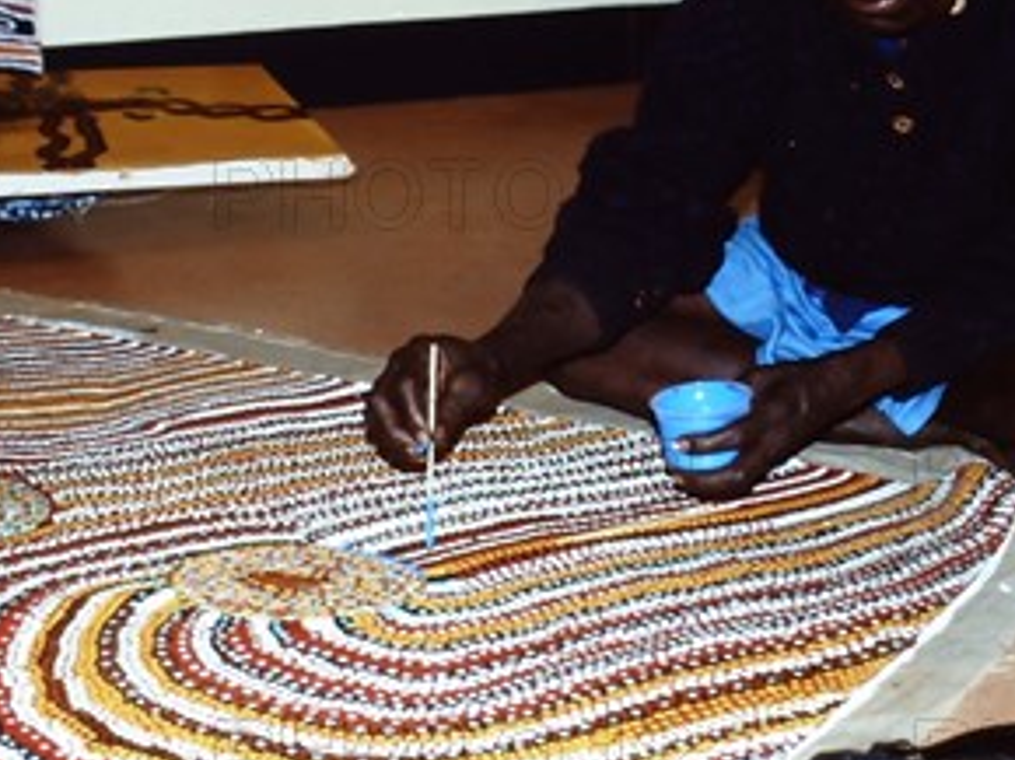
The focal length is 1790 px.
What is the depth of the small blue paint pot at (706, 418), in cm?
153.8
